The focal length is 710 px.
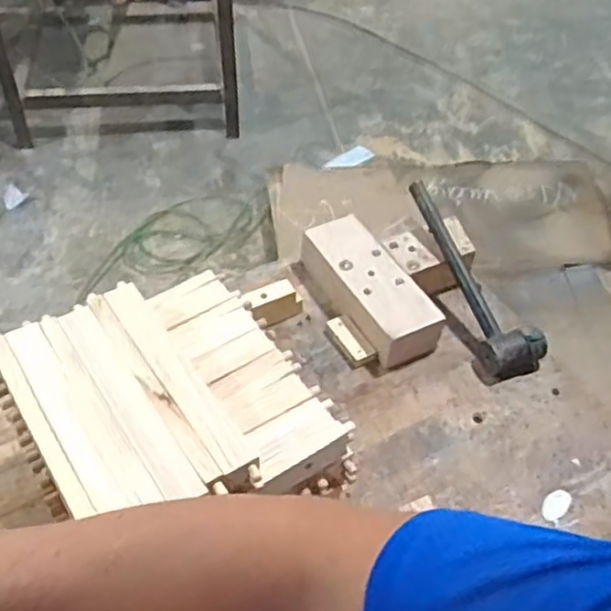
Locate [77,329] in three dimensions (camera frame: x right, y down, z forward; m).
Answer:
(-0.224, 0.024, 0.691)

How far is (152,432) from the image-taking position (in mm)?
617

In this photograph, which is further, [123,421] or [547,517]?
[547,517]

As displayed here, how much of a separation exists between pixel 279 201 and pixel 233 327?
1492 mm

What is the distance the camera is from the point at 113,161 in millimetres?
2449

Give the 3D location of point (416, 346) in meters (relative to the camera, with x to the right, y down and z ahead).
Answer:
(0.143, 0.052, 0.916)

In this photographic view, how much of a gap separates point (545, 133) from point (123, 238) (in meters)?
1.573

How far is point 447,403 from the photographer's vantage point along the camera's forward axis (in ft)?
2.930

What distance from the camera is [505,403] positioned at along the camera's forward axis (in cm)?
89.0

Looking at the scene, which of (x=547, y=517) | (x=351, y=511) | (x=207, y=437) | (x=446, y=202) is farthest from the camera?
(x=446, y=202)

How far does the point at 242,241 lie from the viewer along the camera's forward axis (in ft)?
7.465

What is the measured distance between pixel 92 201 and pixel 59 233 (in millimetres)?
171

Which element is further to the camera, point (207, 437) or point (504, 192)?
point (504, 192)

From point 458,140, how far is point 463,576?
8.208 feet

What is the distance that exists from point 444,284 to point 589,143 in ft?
6.307

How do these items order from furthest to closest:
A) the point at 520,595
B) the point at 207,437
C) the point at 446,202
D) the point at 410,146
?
the point at 410,146, the point at 446,202, the point at 207,437, the point at 520,595

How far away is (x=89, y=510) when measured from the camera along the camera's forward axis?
0.565m

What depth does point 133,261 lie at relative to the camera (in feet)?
7.129

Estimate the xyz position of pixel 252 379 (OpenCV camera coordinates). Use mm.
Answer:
(-52, 73, 704)

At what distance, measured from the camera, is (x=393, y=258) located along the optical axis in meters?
0.983

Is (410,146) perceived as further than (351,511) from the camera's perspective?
Yes

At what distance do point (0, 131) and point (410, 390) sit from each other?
214.9cm

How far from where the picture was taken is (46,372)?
65.4cm
